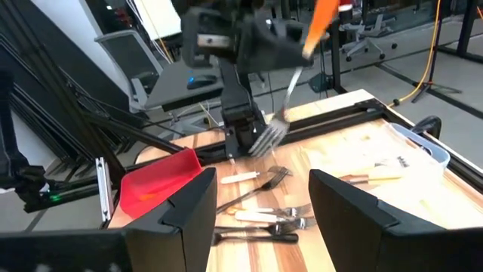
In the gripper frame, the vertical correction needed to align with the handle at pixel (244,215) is 262mm down.
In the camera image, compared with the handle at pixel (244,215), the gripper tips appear higher.
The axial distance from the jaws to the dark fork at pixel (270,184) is 372mm.
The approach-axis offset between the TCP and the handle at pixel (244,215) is 300mm.
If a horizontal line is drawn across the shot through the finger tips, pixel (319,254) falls below it.
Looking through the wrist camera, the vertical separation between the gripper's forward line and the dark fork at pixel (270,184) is 235mm down.
